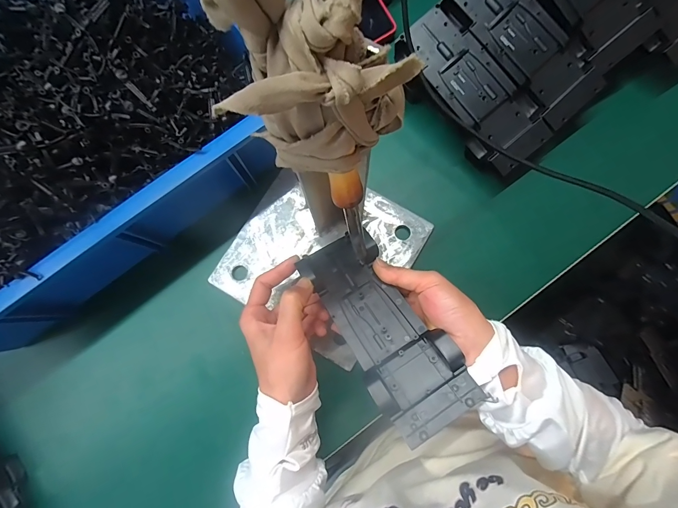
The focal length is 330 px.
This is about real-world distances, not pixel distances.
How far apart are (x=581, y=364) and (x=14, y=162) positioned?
0.984 meters

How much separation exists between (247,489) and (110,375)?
0.207 meters

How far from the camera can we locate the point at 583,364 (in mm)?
729

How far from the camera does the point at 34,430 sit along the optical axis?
362 millimetres

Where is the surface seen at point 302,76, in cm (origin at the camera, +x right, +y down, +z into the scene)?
(-1.5, -7.4, 13.7)

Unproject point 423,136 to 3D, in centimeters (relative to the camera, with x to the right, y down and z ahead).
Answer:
(10.7, -14.8, 41.5)

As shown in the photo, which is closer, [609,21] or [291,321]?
[291,321]

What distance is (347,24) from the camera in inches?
5.10

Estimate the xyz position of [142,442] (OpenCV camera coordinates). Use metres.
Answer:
(-0.216, 0.207, 0.361)

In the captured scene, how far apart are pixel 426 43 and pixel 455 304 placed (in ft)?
0.944

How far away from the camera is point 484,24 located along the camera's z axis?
35.6 centimetres

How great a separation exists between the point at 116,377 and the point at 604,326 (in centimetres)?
94.9

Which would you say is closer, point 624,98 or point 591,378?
point 624,98

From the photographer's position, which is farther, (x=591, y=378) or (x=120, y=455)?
(x=591, y=378)

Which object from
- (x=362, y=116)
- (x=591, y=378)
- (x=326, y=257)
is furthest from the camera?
(x=591, y=378)

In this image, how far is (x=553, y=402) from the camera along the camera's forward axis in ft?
0.905

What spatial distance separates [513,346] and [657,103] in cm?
39.5

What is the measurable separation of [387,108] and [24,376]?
48.3cm

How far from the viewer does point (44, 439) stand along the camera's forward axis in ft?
1.189

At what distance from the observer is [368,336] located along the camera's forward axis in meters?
0.297

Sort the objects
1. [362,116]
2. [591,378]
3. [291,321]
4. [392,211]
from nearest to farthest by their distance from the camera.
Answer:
[362,116], [291,321], [392,211], [591,378]

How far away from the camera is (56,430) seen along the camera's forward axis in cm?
36.1

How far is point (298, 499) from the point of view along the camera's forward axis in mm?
293
